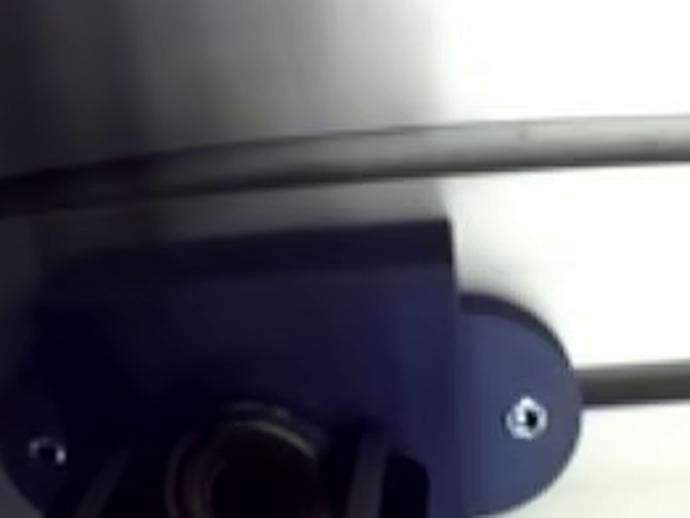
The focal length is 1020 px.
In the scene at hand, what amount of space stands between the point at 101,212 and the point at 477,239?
0.072 metres

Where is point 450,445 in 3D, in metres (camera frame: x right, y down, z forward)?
(0.019, 0.033, 0.179)

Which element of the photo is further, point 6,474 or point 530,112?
point 6,474

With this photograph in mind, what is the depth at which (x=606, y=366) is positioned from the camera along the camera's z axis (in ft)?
0.645

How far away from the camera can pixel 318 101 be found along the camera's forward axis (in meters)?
0.183

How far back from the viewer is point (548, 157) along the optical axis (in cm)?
18.9

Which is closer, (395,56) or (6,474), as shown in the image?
(395,56)

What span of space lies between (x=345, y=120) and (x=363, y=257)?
1.06 inches

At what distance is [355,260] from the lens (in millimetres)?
173

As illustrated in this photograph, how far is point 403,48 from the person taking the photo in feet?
0.588

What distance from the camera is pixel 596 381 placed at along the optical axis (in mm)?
203

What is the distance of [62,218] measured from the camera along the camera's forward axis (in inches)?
7.64

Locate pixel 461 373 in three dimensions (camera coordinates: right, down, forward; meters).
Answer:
(0.020, 0.020, 0.174)

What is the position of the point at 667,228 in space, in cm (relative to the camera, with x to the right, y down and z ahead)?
(6.1, -0.6, 18.7)

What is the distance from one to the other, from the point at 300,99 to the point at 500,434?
0.074 metres

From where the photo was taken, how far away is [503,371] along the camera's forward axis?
7.40 inches

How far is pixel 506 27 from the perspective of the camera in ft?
0.580

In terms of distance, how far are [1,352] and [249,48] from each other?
0.269 feet

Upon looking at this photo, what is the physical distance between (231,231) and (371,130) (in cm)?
3.3

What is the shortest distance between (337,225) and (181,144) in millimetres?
33

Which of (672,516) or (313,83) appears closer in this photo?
(313,83)
